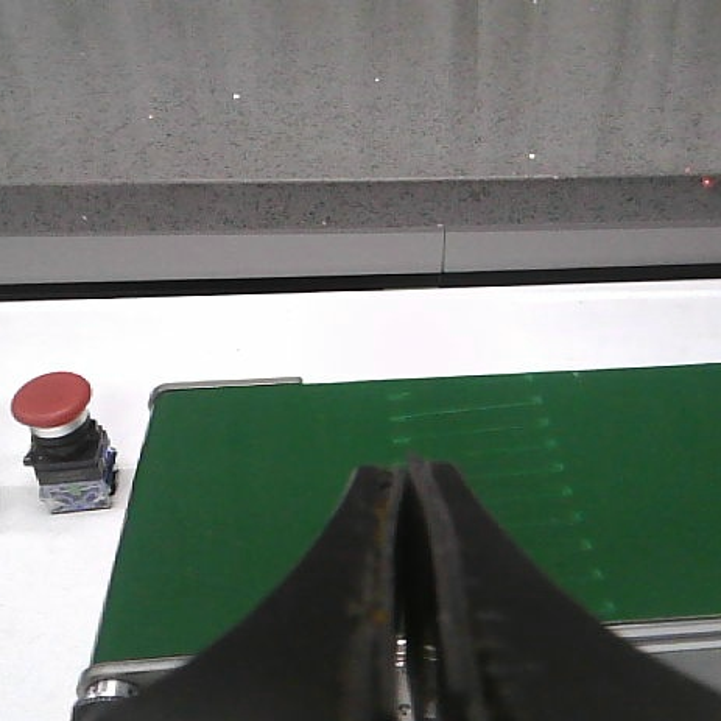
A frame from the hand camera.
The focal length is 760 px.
From the camera, how far is the red button located at <50, 400>? In centimeters, please. -> 38.9 centimeters
How wide must the gripper open to fit around the red button located at <50, 400>? In centimeters, please. -> 3.7 centimeters
